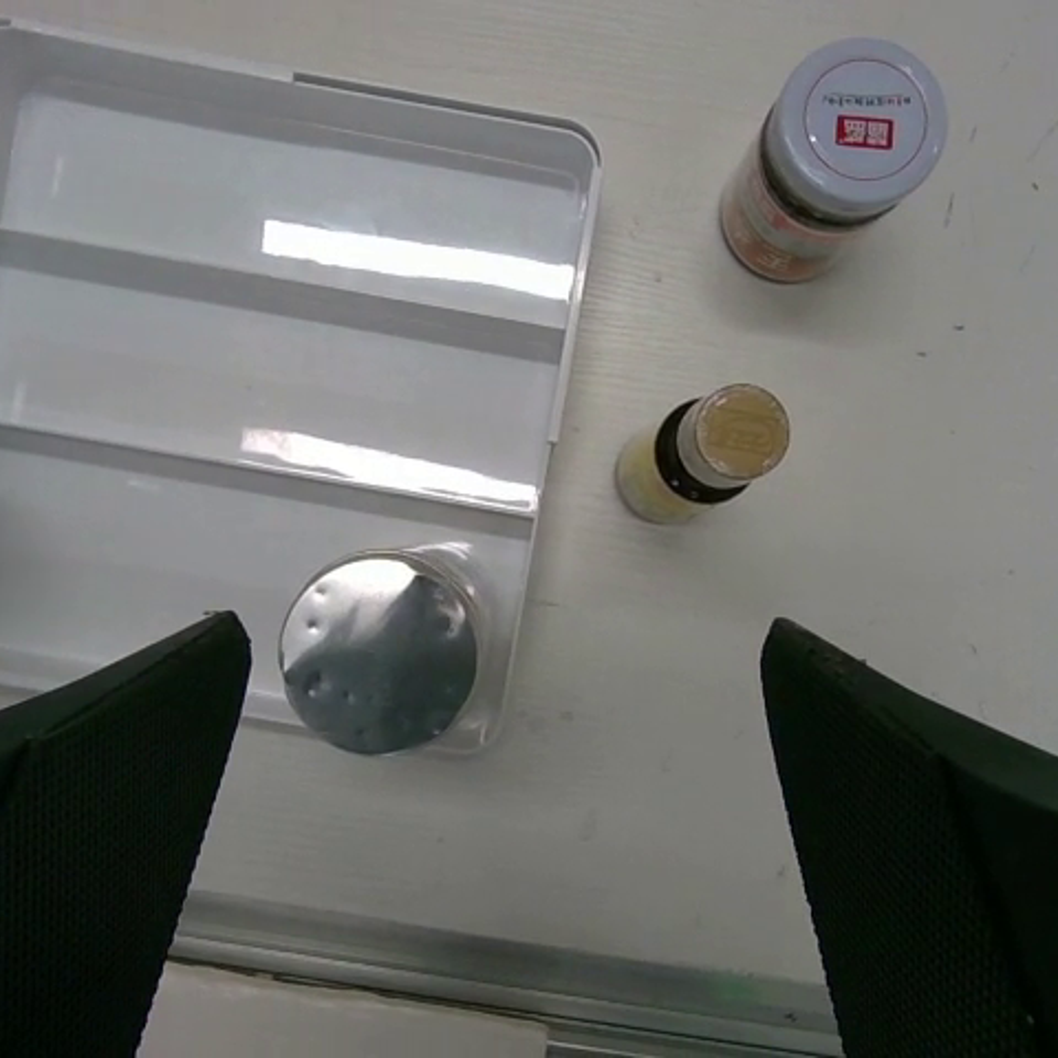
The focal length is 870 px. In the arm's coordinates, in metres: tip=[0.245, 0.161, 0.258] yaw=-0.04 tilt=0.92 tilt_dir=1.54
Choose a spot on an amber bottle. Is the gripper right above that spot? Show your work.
Amber bottle: pixel (708, 452)
Spot straight below the gripper: (525, 597)
Gap right in the picture ≈ 0.054 m
Gap up in the picture ≈ 0.046 m
Picture right, in the arm's axes = (cos(yaw), sin(yaw)) = (cos(-0.04), sin(-0.04)) = (0.999, -0.040)
Picture up, in the arm's axes = (-sin(yaw), cos(yaw)) = (0.040, 0.999)
Move = gap right × picture right + gap up × picture up = 0.054 × (0.999, -0.040) + 0.046 × (0.040, 0.999) = (0.056, 0.044) m
Goal = tip + move = (0.245, 0.161) + (0.056, 0.044) = (0.301, 0.205) m
Length of the move = √(0.056² + 0.044²) = 0.071 m
Lined up (within 0.02 m)? 0.071 ≥ 0.02, so no
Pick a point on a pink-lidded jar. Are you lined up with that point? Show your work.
Pink-lidded jar: pixel (836, 155)
Spot straight below the gripper: (525, 597)
Gap right in the picture ≈ 0.111 m
Gap up in the picture ≈ 0.162 m
Picture right, in the arm's axes = (cos(yaw), sin(yaw)) = (cos(-0.04), sin(-0.04)) = (0.999, -0.040)
Picture up, in the arm's axes = (-sin(yaw), cos(yaw)) = (0.040, 0.999)
Move = gap right × picture right + gap up × picture up = 0.111 × (0.999, -0.040) + 0.162 × (0.040, 0.999) = (0.117, 0.157) m
Goal = tip + move = (0.245, 0.161) + (0.117, 0.157) = (0.362, 0.318) m
Length of the move = √(0.117² + 0.157²) = 0.196 m
Lined up (within 0.02 m)? 0.196 ≥ 0.02, so no
